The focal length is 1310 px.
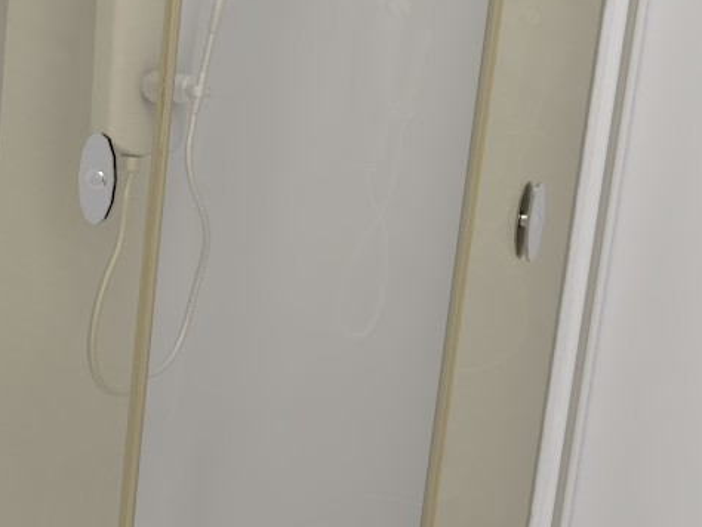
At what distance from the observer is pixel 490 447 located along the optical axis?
1.83 m

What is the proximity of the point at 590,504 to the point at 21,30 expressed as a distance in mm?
1194

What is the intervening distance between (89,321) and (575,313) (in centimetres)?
71

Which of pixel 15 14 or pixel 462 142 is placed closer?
pixel 15 14

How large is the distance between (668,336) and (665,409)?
0.40ft

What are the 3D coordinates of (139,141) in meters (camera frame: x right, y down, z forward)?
(-0.25, -0.14, 1.61)

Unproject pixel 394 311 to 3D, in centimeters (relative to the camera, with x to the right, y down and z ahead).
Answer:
(8, 9, 237)

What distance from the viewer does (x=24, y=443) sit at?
167 cm

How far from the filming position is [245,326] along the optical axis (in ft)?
8.34

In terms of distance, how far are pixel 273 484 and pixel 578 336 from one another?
0.82m

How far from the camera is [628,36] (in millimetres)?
2015

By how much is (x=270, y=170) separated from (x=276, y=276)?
196 mm

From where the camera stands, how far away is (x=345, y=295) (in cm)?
242

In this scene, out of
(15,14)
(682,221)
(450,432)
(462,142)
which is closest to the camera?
(15,14)

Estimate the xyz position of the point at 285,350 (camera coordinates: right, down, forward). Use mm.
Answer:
(-123, 164, 2496)

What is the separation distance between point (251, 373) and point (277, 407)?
9 centimetres

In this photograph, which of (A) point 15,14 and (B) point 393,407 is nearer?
(A) point 15,14

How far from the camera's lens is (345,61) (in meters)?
2.39

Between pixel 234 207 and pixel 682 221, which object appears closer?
pixel 682 221

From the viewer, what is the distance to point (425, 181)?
2.32 meters

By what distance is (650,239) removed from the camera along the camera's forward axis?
6.95 ft

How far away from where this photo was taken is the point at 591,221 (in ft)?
6.29

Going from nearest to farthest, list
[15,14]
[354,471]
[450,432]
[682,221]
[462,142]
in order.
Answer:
[15,14], [450,432], [682,221], [462,142], [354,471]
